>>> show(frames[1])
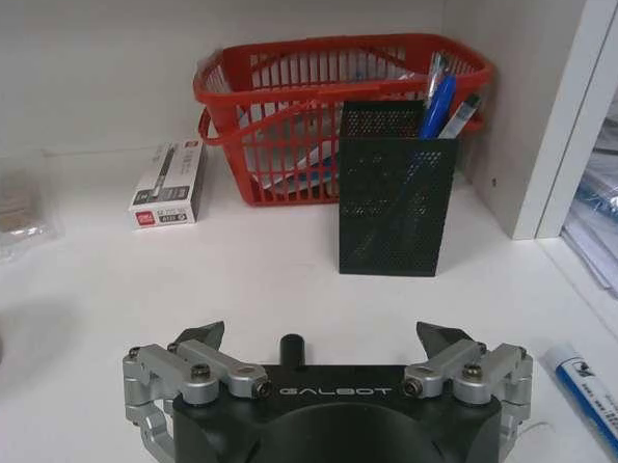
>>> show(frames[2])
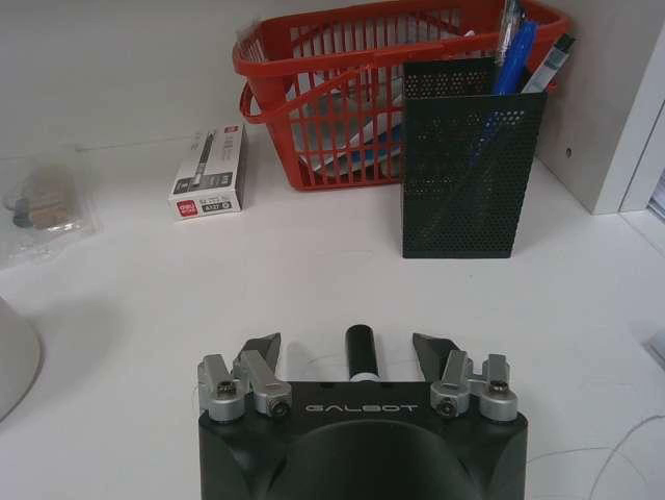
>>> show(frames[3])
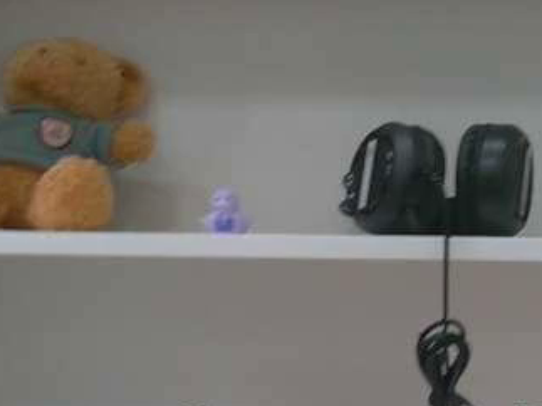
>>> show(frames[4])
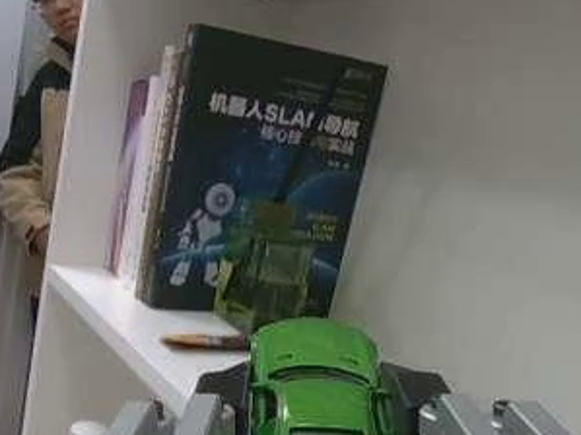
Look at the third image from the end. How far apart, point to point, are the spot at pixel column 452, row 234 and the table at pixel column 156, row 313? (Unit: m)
0.201 meters
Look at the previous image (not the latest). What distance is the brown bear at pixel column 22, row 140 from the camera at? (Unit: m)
0.671 meters
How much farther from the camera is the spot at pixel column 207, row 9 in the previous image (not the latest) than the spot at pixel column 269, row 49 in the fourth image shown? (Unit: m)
0.105 meters
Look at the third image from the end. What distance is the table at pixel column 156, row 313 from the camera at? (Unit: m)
0.268 meters
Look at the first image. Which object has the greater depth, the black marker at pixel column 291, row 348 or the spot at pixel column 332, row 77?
the spot at pixel column 332, row 77
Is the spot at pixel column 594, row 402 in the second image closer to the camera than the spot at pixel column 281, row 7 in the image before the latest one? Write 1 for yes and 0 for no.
1
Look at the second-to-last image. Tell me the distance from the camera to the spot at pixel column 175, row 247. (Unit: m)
0.531 meters
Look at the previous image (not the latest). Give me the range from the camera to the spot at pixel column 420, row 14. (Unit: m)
0.758 meters
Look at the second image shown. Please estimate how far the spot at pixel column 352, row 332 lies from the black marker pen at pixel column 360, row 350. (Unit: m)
0.014 meters
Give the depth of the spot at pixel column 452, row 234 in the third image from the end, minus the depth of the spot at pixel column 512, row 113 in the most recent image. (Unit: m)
-0.329 meters
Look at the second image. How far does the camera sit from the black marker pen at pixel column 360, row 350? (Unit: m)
0.210 meters
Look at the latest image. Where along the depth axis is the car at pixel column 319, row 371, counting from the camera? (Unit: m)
0.213 meters
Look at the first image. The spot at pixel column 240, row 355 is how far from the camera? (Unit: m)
0.255 meters
